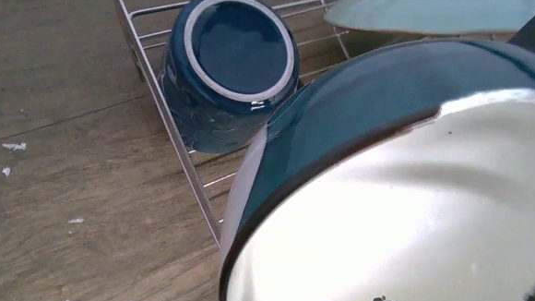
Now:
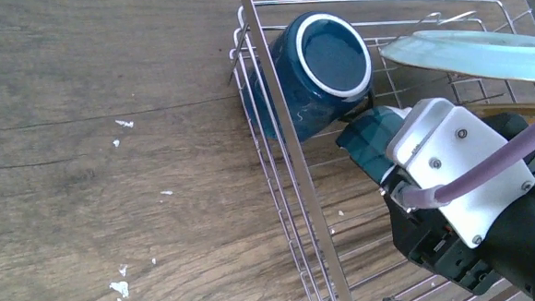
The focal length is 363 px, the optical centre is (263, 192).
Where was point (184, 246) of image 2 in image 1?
[104, 279]
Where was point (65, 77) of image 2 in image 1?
out of view
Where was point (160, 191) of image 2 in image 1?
[67, 220]
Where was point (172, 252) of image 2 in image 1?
[90, 289]
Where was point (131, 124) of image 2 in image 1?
[23, 145]
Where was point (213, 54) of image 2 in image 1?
[121, 45]
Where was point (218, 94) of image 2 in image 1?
[131, 93]
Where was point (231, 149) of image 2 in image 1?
[153, 157]
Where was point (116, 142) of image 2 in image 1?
[6, 170]
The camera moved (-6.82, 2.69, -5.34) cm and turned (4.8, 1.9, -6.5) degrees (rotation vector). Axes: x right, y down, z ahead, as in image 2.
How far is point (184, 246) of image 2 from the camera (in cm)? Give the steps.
Same point in image 1: (104, 279)
Lens distortion: small
Corrected for the turn = (104, 279) rotated by (-4.8, -1.9, 6.5) degrees = (75, 293)
Disparity in x = 75 − 184 = -109 px
Pixels from centre = 75 − 263 = -188 px
Depth = (focal length × move right − pixels from centre × move ahead) / disparity = (363 × (-6.82) − (-188) × (-5.34)) / (-109) = (-2475.66 − 1003.92) / (-109) = -3479.58 / (-109) = 31.9 cm
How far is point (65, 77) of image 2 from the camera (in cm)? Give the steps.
Same point in image 1: out of view, so can't triangulate
Estimated depth ≈ 30.5 cm
